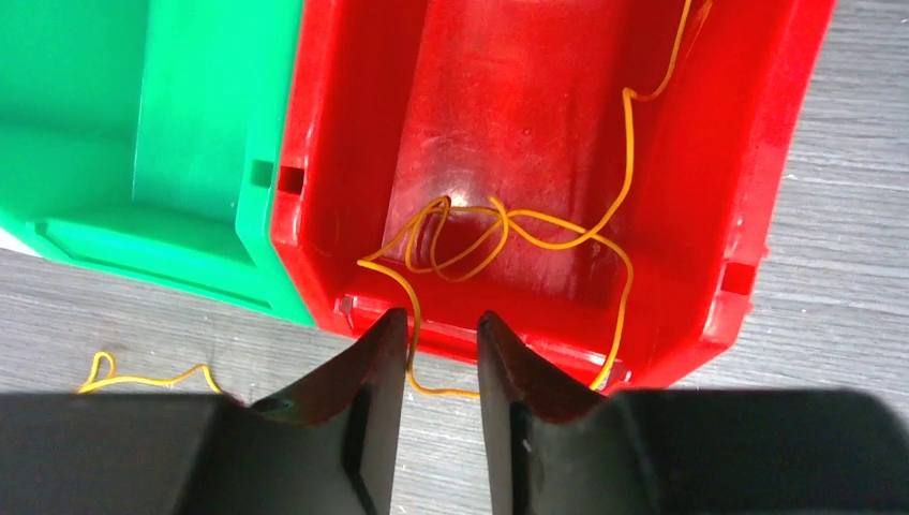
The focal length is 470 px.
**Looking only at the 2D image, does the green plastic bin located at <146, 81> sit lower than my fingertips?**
No.

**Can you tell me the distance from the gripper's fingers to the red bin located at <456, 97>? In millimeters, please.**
The red bin located at <456, 97> lies roughly 92 millimeters from the fingertips.

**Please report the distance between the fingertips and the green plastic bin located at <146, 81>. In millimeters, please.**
Straight-line range from the fingertips to the green plastic bin located at <146, 81>: 173 millimeters.

